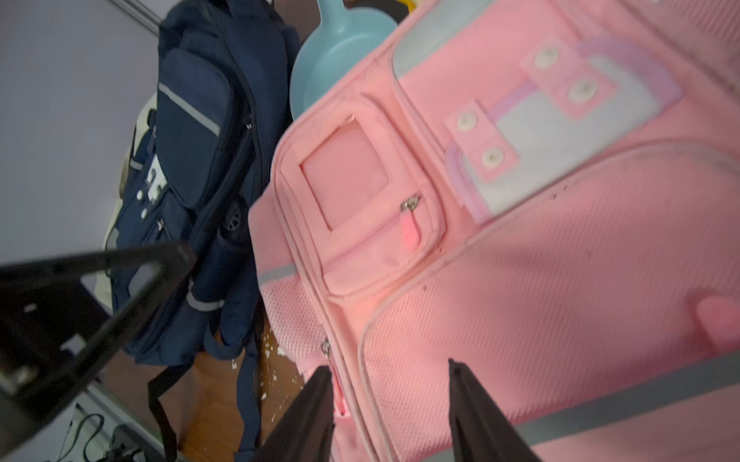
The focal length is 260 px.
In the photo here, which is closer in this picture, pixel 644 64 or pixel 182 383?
pixel 644 64

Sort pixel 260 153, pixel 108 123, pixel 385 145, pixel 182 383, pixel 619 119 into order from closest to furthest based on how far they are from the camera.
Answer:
pixel 619 119 < pixel 385 145 < pixel 260 153 < pixel 182 383 < pixel 108 123

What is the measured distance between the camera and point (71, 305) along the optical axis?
131mm

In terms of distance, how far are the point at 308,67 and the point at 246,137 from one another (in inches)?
5.04

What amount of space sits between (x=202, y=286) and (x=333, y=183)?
0.750 ft

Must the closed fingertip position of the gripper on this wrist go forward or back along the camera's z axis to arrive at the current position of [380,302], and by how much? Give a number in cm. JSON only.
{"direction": "forward", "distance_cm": 10.5}

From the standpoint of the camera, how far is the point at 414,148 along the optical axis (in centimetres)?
21.7

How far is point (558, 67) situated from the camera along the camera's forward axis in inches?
6.75

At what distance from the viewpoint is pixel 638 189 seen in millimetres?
141

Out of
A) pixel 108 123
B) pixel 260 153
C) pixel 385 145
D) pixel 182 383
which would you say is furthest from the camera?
pixel 108 123

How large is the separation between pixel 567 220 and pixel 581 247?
16 millimetres

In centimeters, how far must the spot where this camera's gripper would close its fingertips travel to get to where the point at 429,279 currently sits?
9.9

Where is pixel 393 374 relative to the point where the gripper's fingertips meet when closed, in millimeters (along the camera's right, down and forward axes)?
(16, 48, 96)

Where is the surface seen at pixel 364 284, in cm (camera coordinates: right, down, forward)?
(-0.5, 4.1, 20.9)

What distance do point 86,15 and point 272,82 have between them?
58.9 cm

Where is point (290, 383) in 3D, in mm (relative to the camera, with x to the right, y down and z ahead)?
(-92, 164, 298)

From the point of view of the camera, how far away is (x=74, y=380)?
125mm

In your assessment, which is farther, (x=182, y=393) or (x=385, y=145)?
(x=182, y=393)

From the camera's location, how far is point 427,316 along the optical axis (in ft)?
0.596

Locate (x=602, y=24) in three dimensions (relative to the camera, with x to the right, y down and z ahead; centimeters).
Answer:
(15.0, -12.4, 16.7)

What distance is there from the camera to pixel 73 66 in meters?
0.531

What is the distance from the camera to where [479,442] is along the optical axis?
6.0cm

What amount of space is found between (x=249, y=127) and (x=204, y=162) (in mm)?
68

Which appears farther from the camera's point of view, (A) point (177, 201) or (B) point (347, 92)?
(A) point (177, 201)

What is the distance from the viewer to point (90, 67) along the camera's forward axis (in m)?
0.551

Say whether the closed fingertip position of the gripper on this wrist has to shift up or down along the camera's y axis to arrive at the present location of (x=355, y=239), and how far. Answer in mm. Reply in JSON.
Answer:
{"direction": "up", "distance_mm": 43}

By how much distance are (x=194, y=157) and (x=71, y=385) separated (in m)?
0.262
